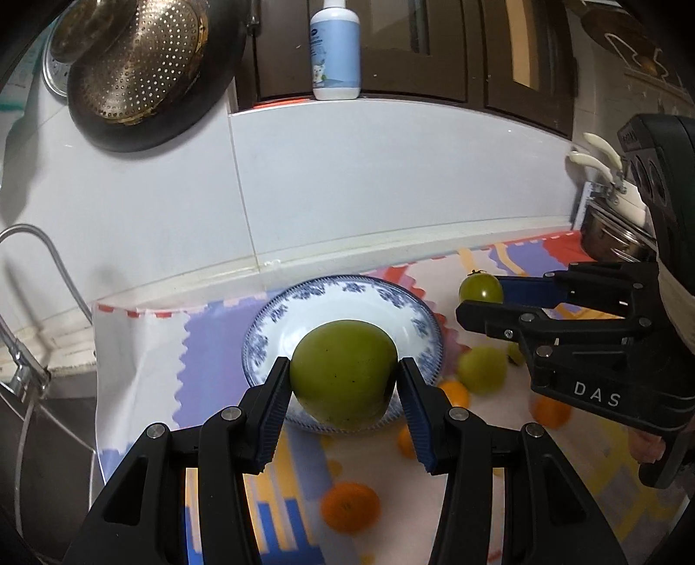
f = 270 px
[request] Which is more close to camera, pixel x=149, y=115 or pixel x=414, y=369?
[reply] pixel x=414, y=369
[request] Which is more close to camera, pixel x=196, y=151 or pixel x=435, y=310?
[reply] pixel x=196, y=151
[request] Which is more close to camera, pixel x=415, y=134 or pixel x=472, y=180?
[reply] pixel x=415, y=134
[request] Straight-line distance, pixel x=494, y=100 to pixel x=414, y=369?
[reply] 52cm
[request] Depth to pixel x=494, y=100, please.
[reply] 33cm
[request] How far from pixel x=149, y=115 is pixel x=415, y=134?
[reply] 31cm
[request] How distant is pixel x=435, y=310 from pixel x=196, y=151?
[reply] 35cm
